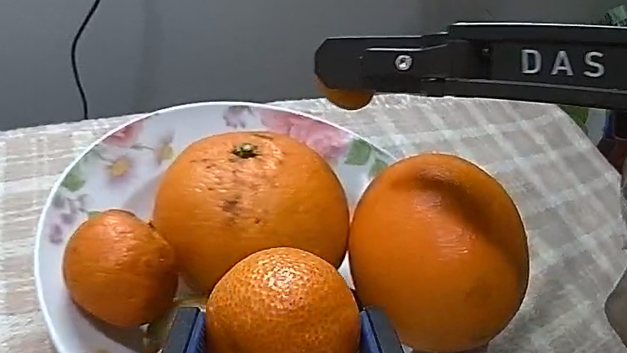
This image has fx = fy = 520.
1. Trimming the picture from its left side, which would disappear sooner: the large orange at pixel x=249, y=207 or the smaller mandarin at pixel x=117, y=266?
The smaller mandarin
2. If I tell someone standing where the camera is to look left of the smaller mandarin at pixel x=117, y=266 to find the large orange at pixel x=249, y=207, is that correct advice?
No
3. Suppose the large orange at pixel x=249, y=207 and the small mandarin at pixel x=283, y=324 were aligned directly in front of the lens, one behind the other. Which would be hidden, the large orange at pixel x=249, y=207 or the small mandarin at pixel x=283, y=324?
The large orange
4. In a top-to-bottom list of what's in the photo, would the smaller mandarin at pixel x=117, y=266 be placed ahead of the large orange at pixel x=249, y=207?
No
